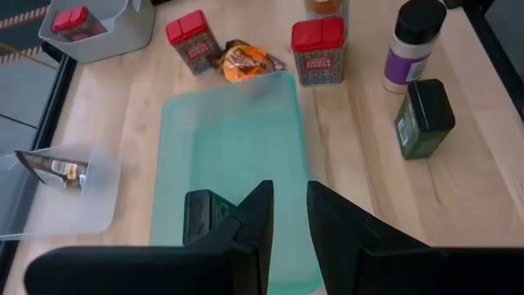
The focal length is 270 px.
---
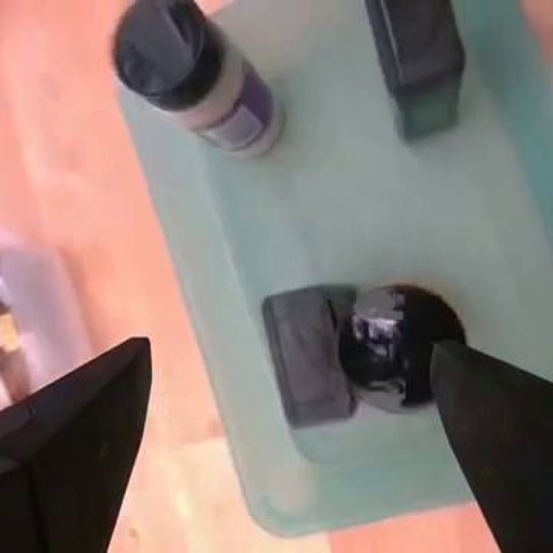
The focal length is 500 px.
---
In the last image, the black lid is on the left.
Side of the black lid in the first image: right.
